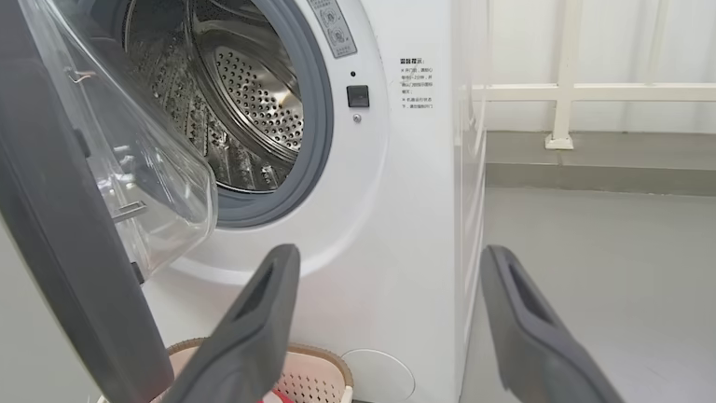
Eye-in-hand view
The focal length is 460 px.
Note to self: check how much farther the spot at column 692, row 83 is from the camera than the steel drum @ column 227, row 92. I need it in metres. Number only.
0.273

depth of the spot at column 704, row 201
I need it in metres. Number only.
1.102

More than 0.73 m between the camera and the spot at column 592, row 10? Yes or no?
yes

